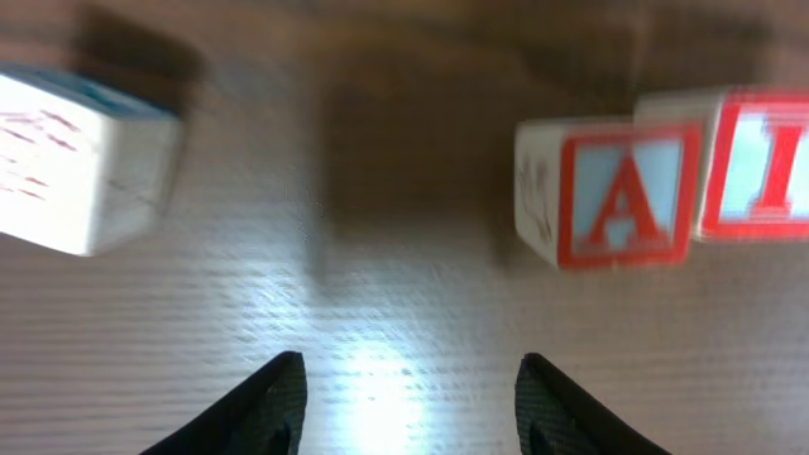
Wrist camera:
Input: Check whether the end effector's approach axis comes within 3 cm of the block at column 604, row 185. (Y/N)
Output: N
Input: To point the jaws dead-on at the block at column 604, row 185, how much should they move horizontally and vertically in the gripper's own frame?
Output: 4.0 cm right / 4.4 cm up
